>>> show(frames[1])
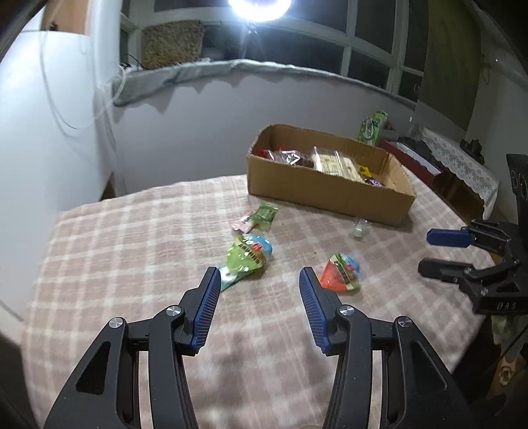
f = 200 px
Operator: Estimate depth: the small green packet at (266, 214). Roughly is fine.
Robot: 26 centimeters from the camera.
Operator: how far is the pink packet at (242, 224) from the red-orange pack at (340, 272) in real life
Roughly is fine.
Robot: That's roughly 13 centimeters.
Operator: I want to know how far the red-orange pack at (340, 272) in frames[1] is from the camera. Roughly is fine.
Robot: Somewhere near 19 centimeters.
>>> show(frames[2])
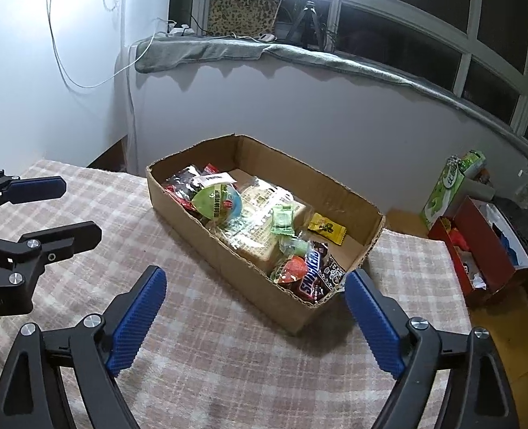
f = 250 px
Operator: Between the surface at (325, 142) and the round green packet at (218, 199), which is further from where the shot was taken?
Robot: The surface at (325, 142).
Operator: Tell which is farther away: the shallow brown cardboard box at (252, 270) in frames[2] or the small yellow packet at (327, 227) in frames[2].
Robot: My answer is the small yellow packet.
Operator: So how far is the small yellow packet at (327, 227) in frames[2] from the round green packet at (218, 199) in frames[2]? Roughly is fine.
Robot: It's about 14 centimeters.
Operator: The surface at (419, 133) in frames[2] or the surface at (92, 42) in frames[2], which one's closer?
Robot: The surface at (92, 42) in frames[2] is closest.
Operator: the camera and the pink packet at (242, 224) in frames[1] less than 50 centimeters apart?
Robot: yes
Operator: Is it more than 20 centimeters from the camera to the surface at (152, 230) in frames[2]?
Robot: yes
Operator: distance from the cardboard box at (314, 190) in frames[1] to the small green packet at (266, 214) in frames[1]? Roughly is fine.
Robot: About 7 centimeters.
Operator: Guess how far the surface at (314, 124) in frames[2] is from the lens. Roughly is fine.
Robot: The depth is 67 centimeters.
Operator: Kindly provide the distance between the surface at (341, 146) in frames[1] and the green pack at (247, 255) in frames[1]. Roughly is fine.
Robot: It's about 30 centimeters.
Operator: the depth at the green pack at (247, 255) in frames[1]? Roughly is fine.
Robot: Depth: 20 centimeters.
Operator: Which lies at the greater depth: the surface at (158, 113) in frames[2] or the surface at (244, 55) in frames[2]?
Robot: The surface at (158, 113) in frames[2], I'd say.
